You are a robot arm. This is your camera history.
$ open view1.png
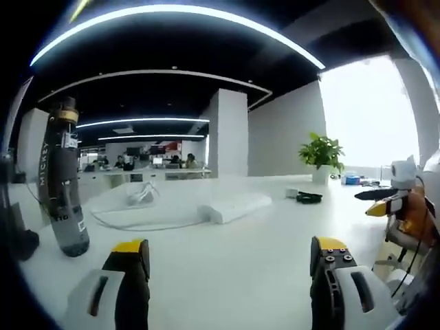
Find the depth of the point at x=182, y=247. 19.9 centimetres
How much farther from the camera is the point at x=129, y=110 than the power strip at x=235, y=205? 307.2 centimetres
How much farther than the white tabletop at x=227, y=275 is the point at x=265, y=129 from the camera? 309.1 centimetres
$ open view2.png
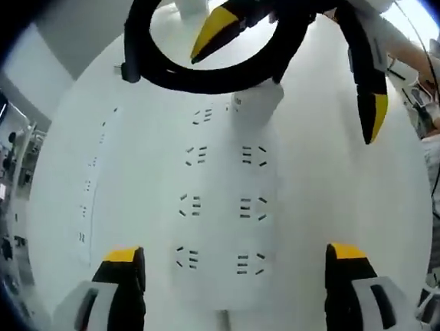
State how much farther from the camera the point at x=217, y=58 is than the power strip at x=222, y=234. 11.2 centimetres
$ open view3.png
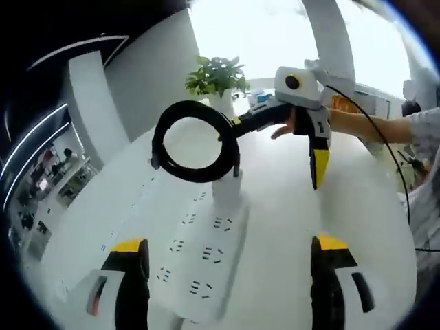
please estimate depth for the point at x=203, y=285 13.3 centimetres
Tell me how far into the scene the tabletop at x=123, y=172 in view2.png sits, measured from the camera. 18.4 centimetres
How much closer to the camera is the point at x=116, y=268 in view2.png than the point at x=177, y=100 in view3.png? 203.4 centimetres
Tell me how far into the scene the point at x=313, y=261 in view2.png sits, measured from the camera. 11.3 centimetres
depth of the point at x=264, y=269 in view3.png 14.0 centimetres
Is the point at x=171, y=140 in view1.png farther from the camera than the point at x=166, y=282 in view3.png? Yes
